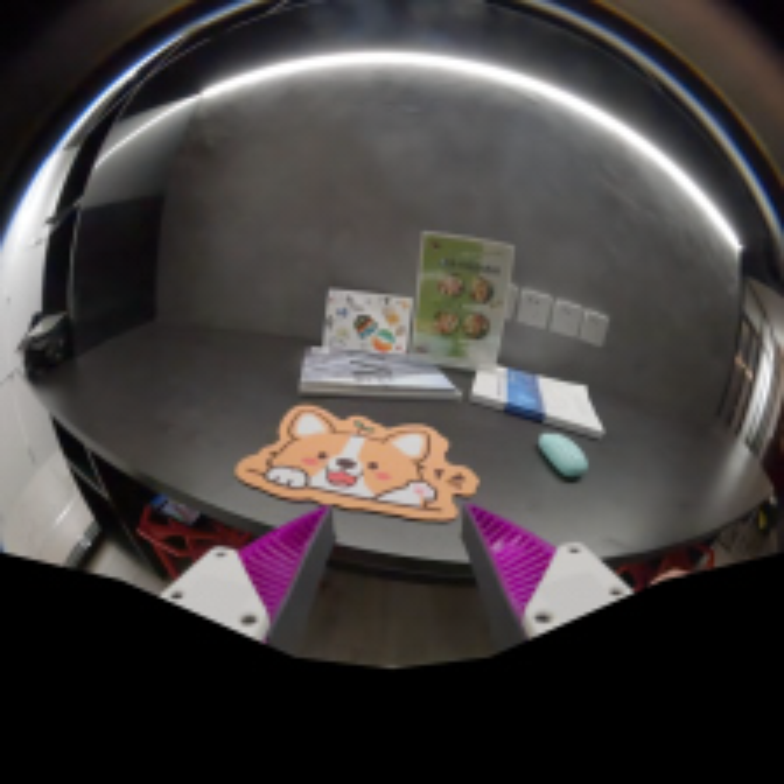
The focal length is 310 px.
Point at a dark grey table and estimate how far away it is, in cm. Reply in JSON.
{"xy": [211, 393], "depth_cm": 46.2}
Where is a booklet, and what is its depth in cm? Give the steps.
Position in the image: (379, 369)
Opposite edges: (303, 370), (450, 378)
Apparent size = √((450 − 303)² + (378 − 370)²) = 147 px
True size ≈ 30.5 cm
Depth = focal length × true size ÷ apparent size = 310 × 30.5 ÷ 147 = 64.3 cm
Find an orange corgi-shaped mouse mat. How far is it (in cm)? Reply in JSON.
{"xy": [358, 460], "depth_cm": 36.9}
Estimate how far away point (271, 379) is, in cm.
55.1
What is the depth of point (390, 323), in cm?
75.2
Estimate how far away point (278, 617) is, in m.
0.065
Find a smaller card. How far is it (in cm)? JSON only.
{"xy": [365, 323], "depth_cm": 74.3}
